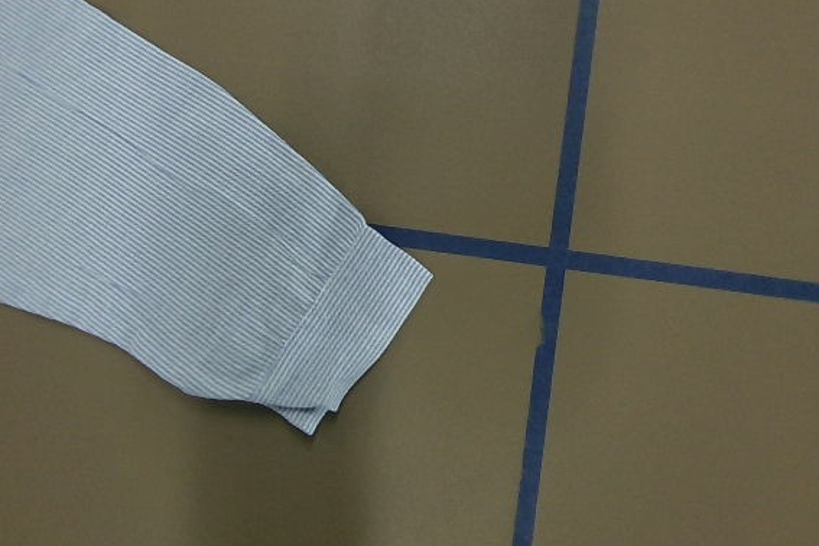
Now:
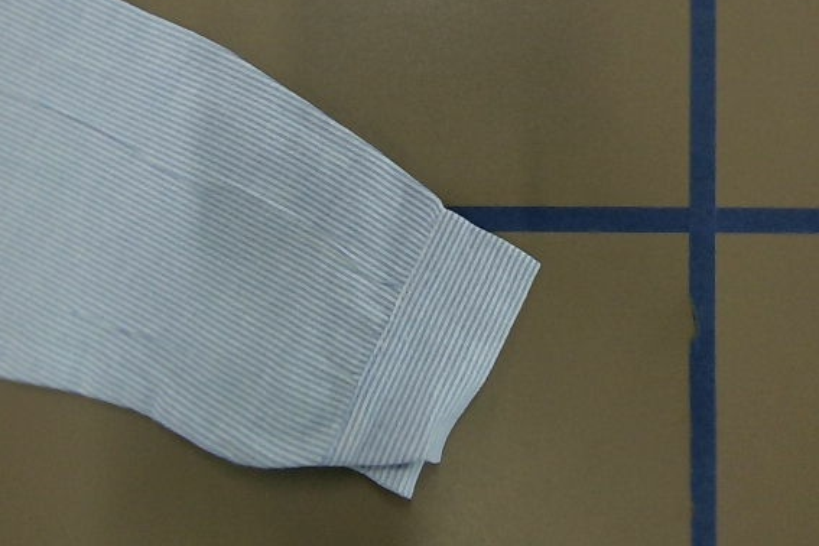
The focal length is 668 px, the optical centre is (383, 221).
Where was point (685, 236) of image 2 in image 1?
[543, 268]
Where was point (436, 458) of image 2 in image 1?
[335, 407]
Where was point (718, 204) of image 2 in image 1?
[570, 248]
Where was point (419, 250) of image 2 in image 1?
[344, 253]
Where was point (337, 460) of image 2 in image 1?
[260, 398]
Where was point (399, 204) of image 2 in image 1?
[333, 217]
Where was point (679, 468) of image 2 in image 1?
[516, 441]
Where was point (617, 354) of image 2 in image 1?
[481, 350]
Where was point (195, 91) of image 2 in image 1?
[194, 115]
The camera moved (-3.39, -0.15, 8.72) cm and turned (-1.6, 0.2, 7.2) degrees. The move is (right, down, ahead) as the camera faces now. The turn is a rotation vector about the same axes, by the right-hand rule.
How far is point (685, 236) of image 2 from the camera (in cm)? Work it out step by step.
Same point in image 1: (543, 268)
Lens distortion: small
Corrected for the turn = (543, 268) rotated by (1.6, -0.2, -7.2) degrees = (544, 229)
Shift in x = 544 - 685 = -141 px
Pixels from centre = 544 - 383 = 161 px
Depth = (focal length * move right - pixels from centre * move ahead) / shift = (668 * (-3.39) - 161 * 8.72) / (-141) = (-2264.52 - 1403.92) / (-141) = -3668.44 / (-141) = 26.0 cm
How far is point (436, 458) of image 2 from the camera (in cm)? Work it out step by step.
Same point in image 1: (335, 407)
Lens distortion: small
Corrected for the turn = (335, 407) rotated by (1.6, -0.2, -7.2) degrees = (355, 392)
Shift in x = 355 - 436 = -81 px
Pixels from centre = 355 - 383 = -28 px
Depth = (focal length * move right - pixels from centre * move ahead) / shift = (668 * (-3.39) - (-28) * 8.72) / (-81) = (-2264.52 - (-244.16)) / (-81) = -2020.36 / (-81) = 24.9 cm
